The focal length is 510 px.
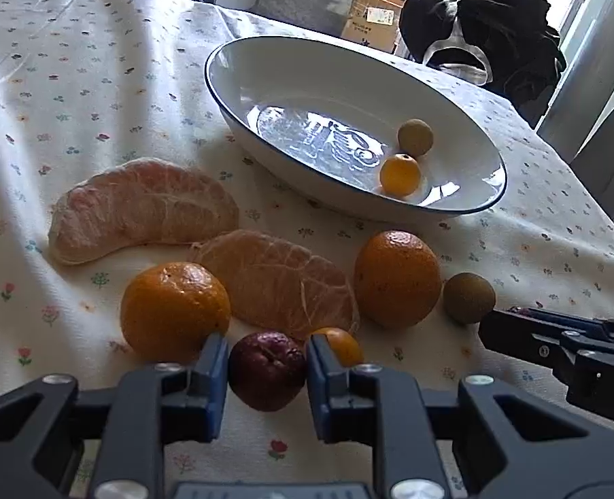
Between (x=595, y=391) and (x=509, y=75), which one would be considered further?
(x=509, y=75)

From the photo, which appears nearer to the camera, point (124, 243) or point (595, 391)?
point (595, 391)

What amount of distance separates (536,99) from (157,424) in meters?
1.288

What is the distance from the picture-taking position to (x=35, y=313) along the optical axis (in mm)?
171

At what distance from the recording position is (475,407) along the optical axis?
0.276 feet

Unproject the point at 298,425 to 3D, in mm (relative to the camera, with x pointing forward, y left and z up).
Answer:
(181, 3, -66)

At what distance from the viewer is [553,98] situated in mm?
1279

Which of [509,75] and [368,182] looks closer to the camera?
[368,182]

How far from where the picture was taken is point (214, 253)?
210mm

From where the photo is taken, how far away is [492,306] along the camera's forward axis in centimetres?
24.9

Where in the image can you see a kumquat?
(339, 344)

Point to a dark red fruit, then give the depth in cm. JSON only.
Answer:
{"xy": [266, 370], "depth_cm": 12.8}

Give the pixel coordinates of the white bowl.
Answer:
(220, 91)

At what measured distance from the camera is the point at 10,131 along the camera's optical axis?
9.39 inches

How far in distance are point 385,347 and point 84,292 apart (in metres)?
0.132

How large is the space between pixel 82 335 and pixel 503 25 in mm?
1245

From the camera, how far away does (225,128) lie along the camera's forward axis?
313 millimetres

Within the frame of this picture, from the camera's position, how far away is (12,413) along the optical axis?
0.077 metres

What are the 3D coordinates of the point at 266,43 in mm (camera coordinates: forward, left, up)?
(352, 29, 152)

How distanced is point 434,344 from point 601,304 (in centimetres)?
16.7

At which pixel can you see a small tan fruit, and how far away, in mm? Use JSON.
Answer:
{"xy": [415, 136], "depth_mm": 350}
